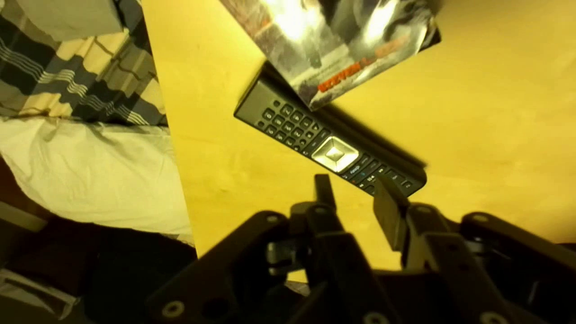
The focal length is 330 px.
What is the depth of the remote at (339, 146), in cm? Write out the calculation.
True size ≈ 18.7 cm
Edges: (245, 92), (416, 190)
Size in pixels = √((416 - 245)² + (190 - 92)²) = 197 px
Depth = focal length · true size / size in pixels = 330 · 18.7 / 197 = 31.3 cm
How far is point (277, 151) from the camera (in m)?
0.34
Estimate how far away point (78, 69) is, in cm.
78.8
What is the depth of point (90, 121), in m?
0.90
